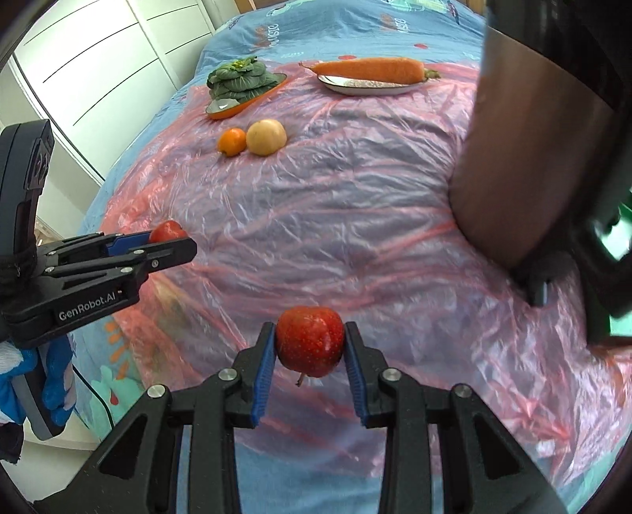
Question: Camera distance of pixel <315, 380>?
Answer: Approximately 14.0 centimeters.

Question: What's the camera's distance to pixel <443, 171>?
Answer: 19.4 centimeters from the camera.

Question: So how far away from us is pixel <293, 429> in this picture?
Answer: The camera is 12.9 centimeters from pixel <293, 429>.

